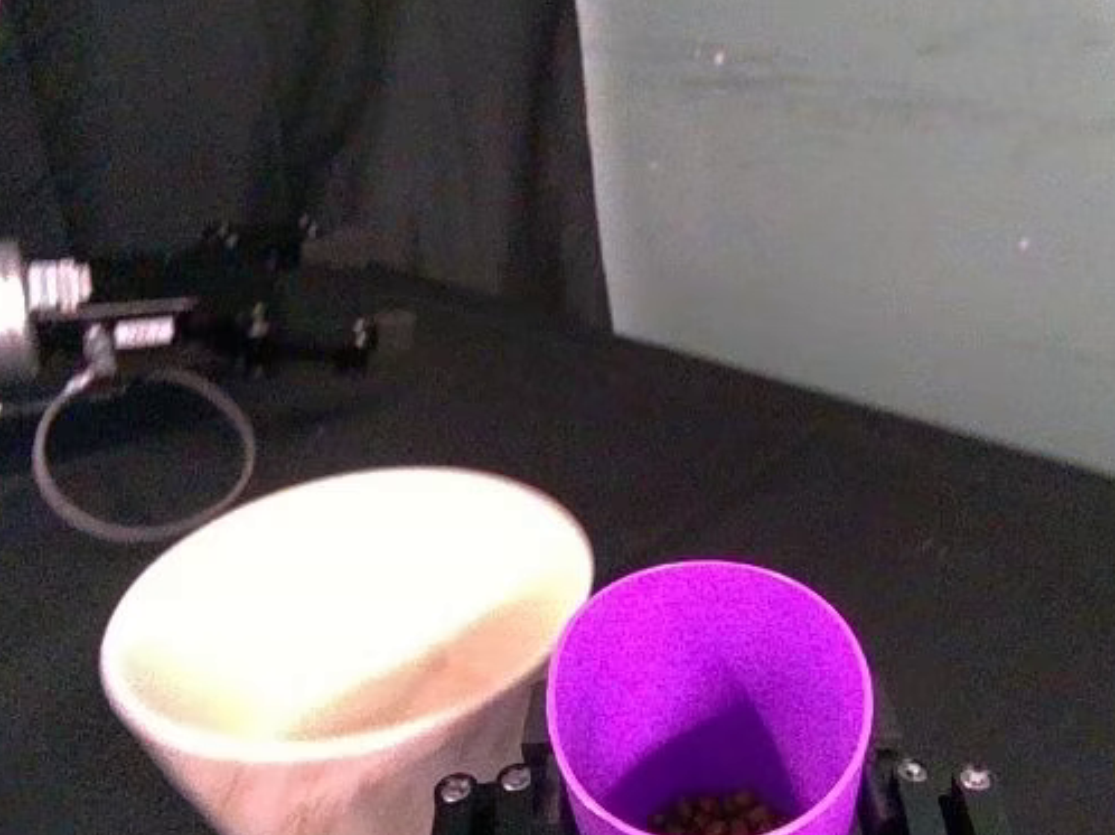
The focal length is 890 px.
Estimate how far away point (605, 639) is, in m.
0.160
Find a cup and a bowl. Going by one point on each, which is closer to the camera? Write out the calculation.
Cup: pixel (708, 708), depth ≈ 17.1 cm
Bowl: pixel (332, 643), depth ≈ 30.9 cm
Compare the depths: 17.1 < 30.9
Closer to the camera: cup
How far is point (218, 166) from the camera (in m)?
0.806
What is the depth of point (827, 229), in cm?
85.3
